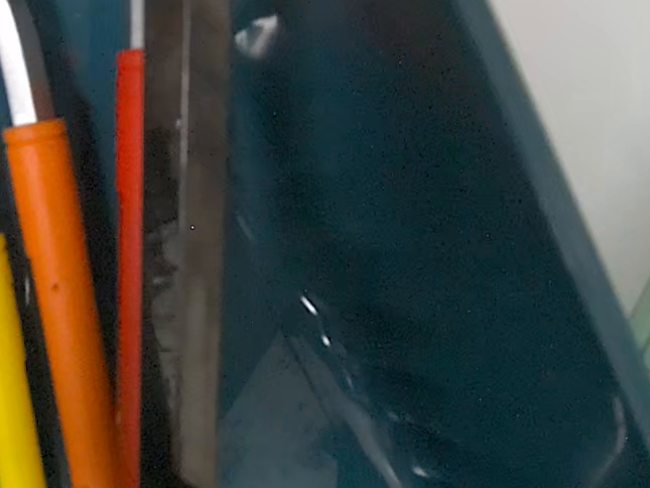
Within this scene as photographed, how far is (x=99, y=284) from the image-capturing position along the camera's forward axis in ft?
0.415

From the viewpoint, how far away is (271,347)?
155 mm

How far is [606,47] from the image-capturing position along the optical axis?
21.0 cm

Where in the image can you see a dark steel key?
(179, 4)

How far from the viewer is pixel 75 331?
118 mm

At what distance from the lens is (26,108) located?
0.112m

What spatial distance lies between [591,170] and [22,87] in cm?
16.0

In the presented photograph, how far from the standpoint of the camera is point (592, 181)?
0.214 meters

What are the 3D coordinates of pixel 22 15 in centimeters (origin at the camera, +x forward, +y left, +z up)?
(11.0, 5.4, 3.8)

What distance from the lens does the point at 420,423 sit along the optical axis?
16.9 centimetres

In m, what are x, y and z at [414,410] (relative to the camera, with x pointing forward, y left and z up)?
(0.167, -0.018, -0.034)

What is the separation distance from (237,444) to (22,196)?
71mm

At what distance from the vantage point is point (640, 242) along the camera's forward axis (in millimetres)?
226
